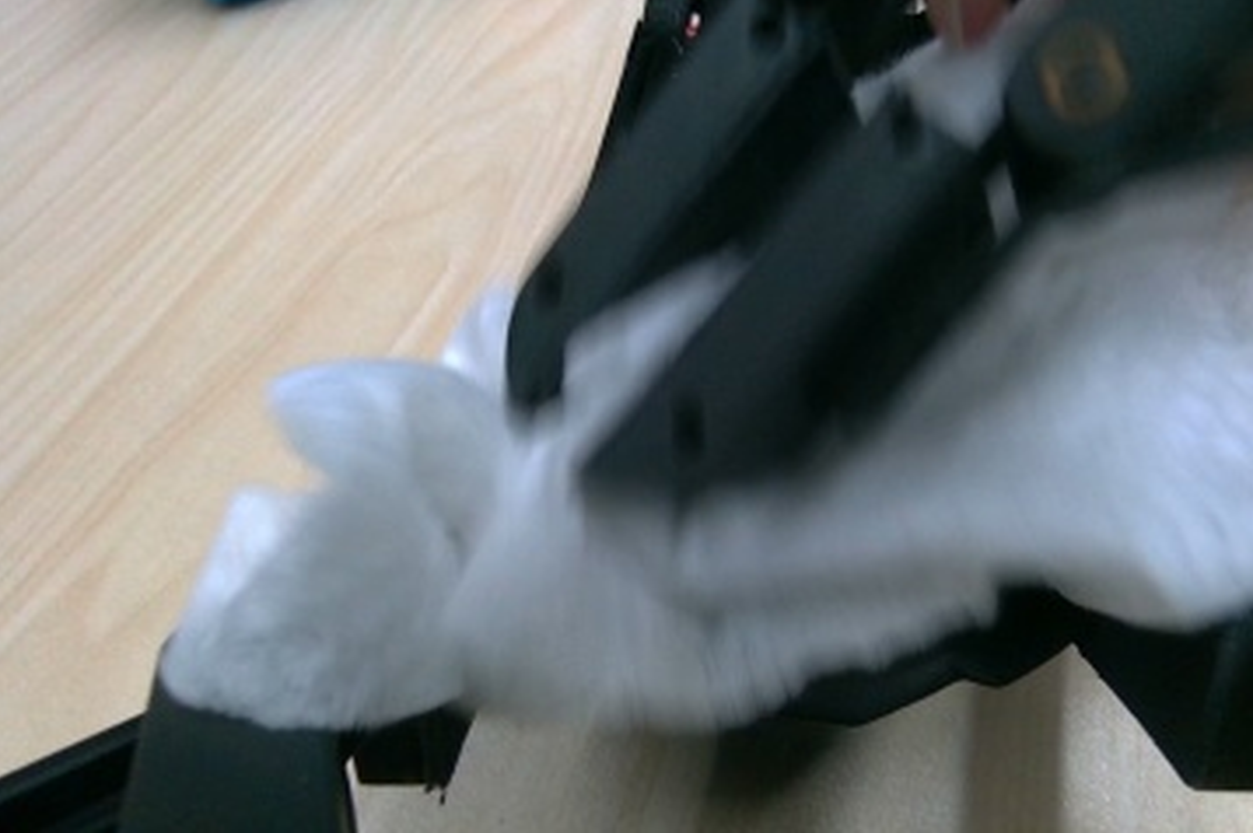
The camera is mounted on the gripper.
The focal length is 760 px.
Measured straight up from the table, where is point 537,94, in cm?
0.0 cm.
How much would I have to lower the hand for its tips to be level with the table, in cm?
1.9 cm.
